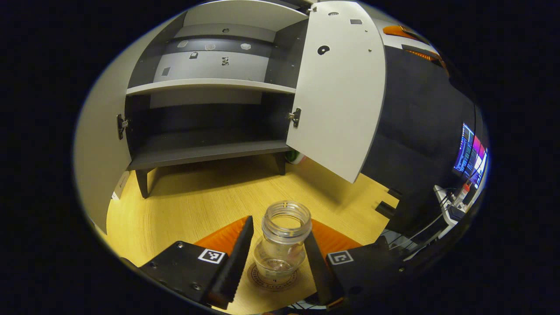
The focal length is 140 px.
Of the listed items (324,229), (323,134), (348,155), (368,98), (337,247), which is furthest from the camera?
(323,134)

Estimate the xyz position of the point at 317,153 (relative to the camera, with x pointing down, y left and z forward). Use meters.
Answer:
(-0.017, -0.095, 0.339)

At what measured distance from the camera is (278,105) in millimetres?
453

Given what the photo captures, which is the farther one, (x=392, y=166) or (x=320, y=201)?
(x=392, y=166)

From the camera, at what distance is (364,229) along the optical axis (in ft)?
0.997

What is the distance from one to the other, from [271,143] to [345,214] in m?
0.336

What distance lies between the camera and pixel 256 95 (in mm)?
526

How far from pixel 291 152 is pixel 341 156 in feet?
0.885

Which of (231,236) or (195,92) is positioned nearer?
(231,236)

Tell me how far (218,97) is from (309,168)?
49.5 cm

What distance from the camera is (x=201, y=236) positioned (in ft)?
0.763

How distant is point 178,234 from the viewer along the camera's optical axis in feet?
0.702

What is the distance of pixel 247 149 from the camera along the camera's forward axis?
355 millimetres

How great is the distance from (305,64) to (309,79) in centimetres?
7.0

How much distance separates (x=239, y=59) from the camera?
421 mm

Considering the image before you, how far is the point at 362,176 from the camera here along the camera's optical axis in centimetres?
57.4

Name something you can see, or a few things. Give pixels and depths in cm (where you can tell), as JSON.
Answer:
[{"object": "clear lidless glass bottle", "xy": [282, 242]}, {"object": "white-and-grey cabinet", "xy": [205, 110], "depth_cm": 45.8}, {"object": "round brown patterned coaster", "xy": [273, 277]}]

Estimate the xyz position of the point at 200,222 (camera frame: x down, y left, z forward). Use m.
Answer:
(0.171, 0.189, 0.265)
